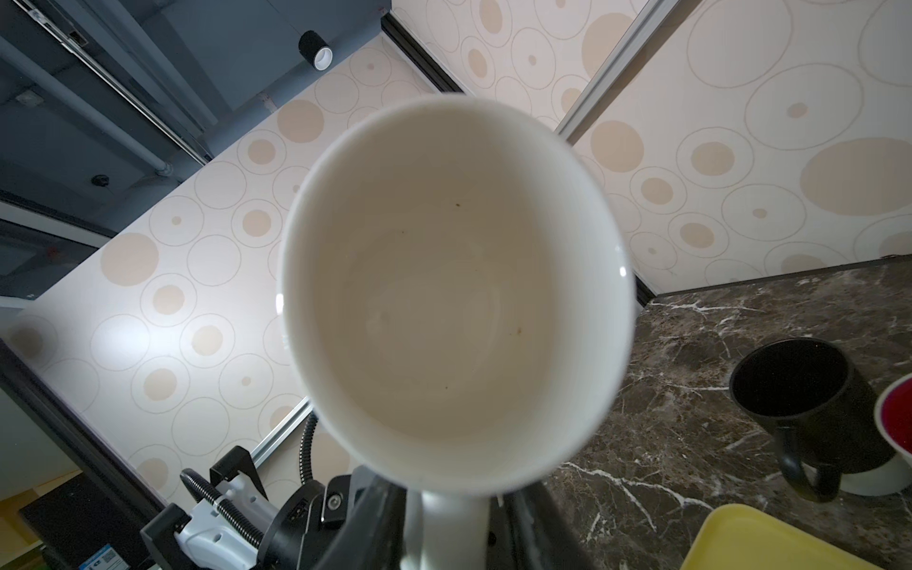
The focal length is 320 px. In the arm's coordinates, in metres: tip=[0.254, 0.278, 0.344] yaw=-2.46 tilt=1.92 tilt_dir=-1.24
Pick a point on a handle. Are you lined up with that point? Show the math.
Handle: pixel (818, 491)
Going straight down, the gripper lands: below the image
Gap right in the image ≈ 0.141 m
Gap up in the image ≈ 0.161 m
Image right, in the arm's axes = (cos(yaw), sin(yaw)) = (cos(-2.46), sin(-2.46)) = (-0.777, -0.630)
Image up, in the arm's axes = (-sin(yaw), cos(yaw)) = (0.630, -0.777)
Move = gap right × image right + gap up × image up = 0.141 × (-0.777, -0.630) + 0.161 × (0.630, -0.777) = (-0.008, -0.214) m
Goal = tip + move = (0.254, 0.278) + (-0.008, -0.214) = (0.246, 0.064) m
Distance to move = √((-0.008)² + (-0.214)²) = 0.214 m
Lined up (within 0.02 m)? 0.214 ≥ 0.02, so no
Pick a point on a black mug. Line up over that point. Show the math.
Black mug: pixel (799, 386)
Going straight down, the gripper lands: below the image
Gap right in the image ≈ 0.218 m
Gap up in the image ≈ 0.217 m
Image right, in the arm's axes = (cos(yaw), sin(yaw)) = (cos(-2.46), sin(-2.46)) = (-0.777, -0.630)
Image up, in the arm's axes = (-sin(yaw), cos(yaw)) = (0.630, -0.777)
Move = gap right × image right + gap up × image up = 0.218 × (-0.777, -0.630) + 0.217 × (0.630, -0.777) = (-0.033, -0.306) m
Goal = tip + move = (0.254, 0.278) + (-0.033, -0.306) = (0.221, -0.028) m
Distance to move = √((-0.033)² + (-0.306)²) = 0.308 m
Lined up to begin with (within 0.02 m)? 0.308 ≥ 0.02, so no
